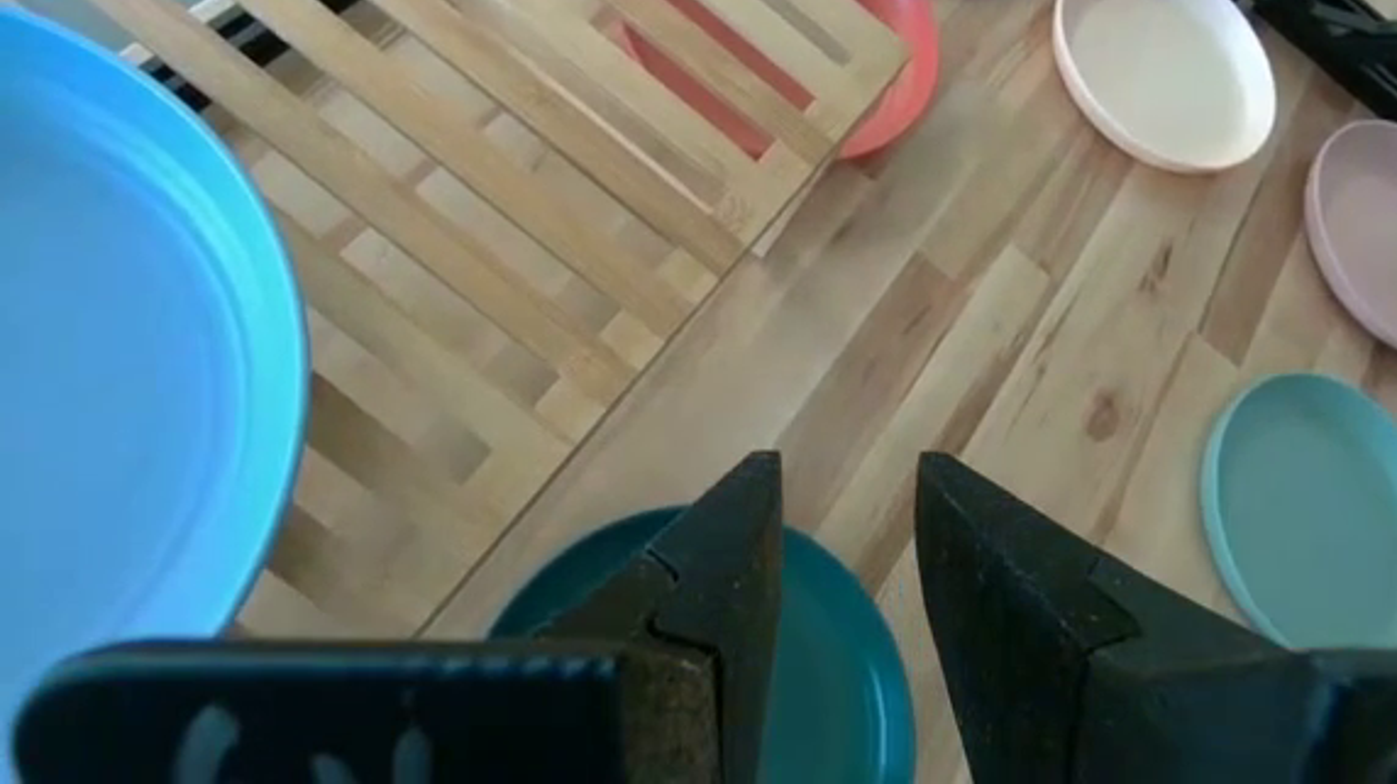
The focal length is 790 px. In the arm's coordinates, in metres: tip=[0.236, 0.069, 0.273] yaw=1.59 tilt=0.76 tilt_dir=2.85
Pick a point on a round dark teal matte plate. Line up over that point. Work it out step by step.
Round dark teal matte plate: pixel (838, 714)
Going straight down, the gripper lands at: (637, 604)
Error right in the image ≈ 0.095 m
Error up in the image ≈ -0.048 m
Image right, in the arm's axes = (cos(yaw), sin(yaw)) = (cos(1.59), sin(1.59)) = (-0.019, 1.000)
Image up, in the arm's axes = (-sin(yaw), cos(yaw)) = (-1.000, -0.019)
Move = error right · image right + error up · image up = 0.095 · (-0.019, 1.000) + (-0.048) · (-1.000, -0.019) = (0.046, 0.096) m
Target = tip + move = (0.236, 0.069) + (0.046, 0.096) = (0.282, 0.165) m
Distance to move = √(0.046² + 0.096²) = 0.106 m
Lined up before the move (within 0.02 m)? 0.106 ≥ 0.02, so no
